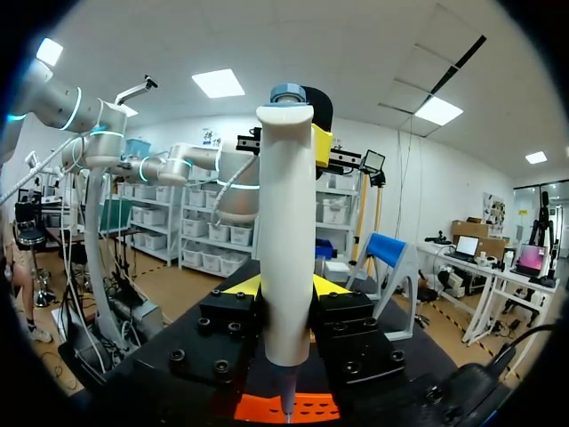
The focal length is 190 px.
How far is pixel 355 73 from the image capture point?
1.585 metres

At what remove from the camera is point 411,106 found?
6.132 ft

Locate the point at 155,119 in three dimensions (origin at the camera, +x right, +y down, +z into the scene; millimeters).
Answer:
(-2827, -1880, 2906)

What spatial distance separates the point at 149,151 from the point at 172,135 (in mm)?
679

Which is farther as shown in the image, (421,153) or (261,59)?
(421,153)

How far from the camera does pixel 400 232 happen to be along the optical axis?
2582 mm

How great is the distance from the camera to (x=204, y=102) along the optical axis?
2488 millimetres

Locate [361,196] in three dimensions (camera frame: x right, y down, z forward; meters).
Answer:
(0.888, -0.149, 2.169)

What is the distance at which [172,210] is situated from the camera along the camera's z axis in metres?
2.468

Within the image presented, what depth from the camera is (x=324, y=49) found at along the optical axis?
4.278ft

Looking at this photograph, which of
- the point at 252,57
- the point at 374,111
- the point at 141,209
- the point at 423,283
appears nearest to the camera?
the point at 252,57

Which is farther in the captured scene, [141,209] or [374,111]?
[141,209]

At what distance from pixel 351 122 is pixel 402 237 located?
79.32 inches

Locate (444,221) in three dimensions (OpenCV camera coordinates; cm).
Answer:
(277.8, 22.6, 247.2)

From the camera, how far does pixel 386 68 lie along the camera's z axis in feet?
4.411

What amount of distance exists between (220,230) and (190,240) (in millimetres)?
809

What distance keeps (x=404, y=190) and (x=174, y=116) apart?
172.60 inches

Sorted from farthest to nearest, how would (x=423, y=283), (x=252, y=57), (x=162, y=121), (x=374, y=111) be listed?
1. (x=162, y=121)
2. (x=374, y=111)
3. (x=423, y=283)
4. (x=252, y=57)

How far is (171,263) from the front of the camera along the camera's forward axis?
2458 millimetres

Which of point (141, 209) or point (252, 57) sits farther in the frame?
point (141, 209)

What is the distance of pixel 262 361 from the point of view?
290 mm

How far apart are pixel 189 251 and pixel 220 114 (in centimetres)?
237.0

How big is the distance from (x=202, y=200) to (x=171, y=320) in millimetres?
1643
